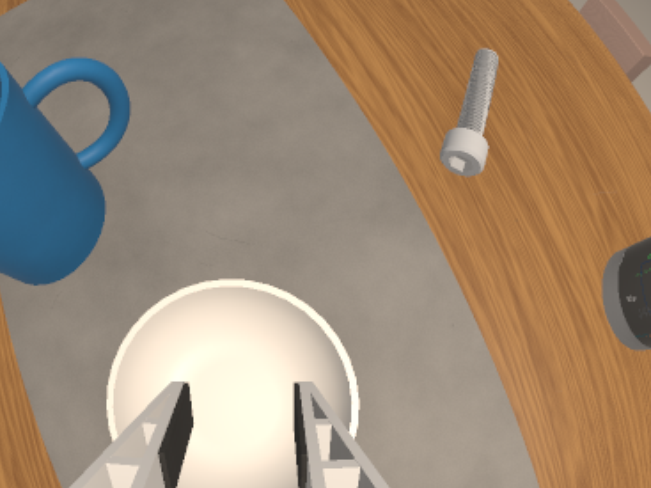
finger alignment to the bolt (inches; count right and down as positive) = (4.6, -4.0)
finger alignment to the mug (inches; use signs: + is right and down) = (-3.3, -2.8)
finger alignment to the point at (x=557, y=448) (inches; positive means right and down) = (6.4, 2.5)
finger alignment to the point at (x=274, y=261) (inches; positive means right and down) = (0.4, -1.0)
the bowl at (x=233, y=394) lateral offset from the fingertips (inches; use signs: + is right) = -0.3
